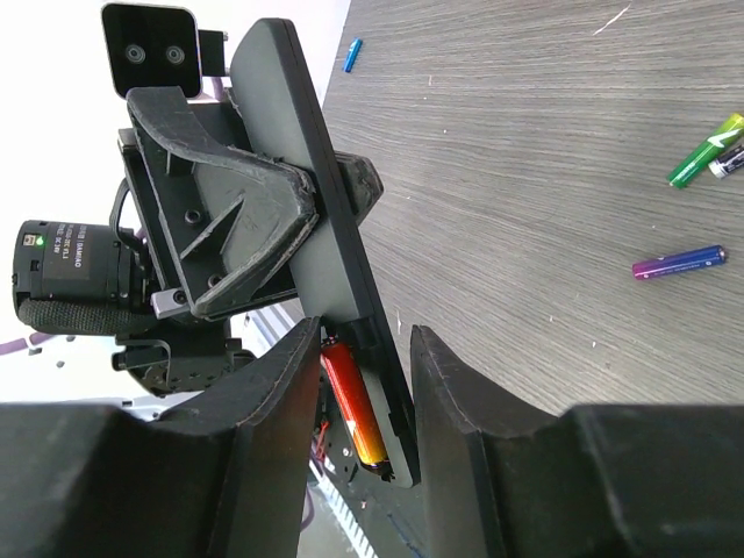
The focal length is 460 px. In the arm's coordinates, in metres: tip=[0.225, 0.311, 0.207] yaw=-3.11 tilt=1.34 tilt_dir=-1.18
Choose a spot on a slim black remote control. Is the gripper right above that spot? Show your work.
Slim black remote control: pixel (338, 258)
Where the gripper would land: (365, 333)
Gap right in the picture: about 0.014 m, ignoring height (the point only appears left of the landing spot because of the viewpoint)
Gap up in the picture: about 0.019 m
Picture right, in the arm's axes = (cos(yaw), sin(yaw)) = (cos(-3.11), sin(-3.11)) = (-1.000, -0.032)
Picture up, in the arm's axes = (-sin(yaw), cos(yaw)) = (0.032, -1.000)
Move = gap right * picture right + gap up * picture up = 0.014 * (-1.000, -0.032) + 0.019 * (0.032, -1.000) = (-0.013, -0.019) m
Target = tip + move = (0.225, 0.311) + (-0.013, -0.019) = (0.212, 0.292) m
Distance to move = sqrt((-0.013)^2 + (-0.019)^2) = 0.023 m
Lined up (within 0.02 m)? 0.023 >= 0.02, so no
